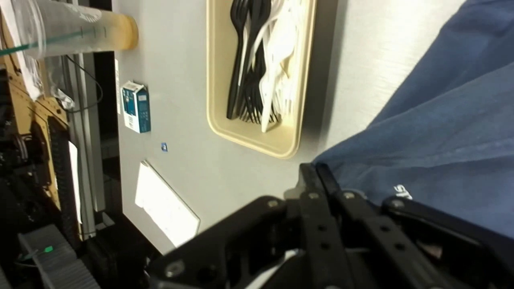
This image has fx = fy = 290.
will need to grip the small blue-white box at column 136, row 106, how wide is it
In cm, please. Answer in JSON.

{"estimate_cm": 5.8}

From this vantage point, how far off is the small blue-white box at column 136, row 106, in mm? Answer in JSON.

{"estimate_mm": 594}

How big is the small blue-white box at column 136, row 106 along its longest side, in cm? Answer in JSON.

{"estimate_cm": 10.3}

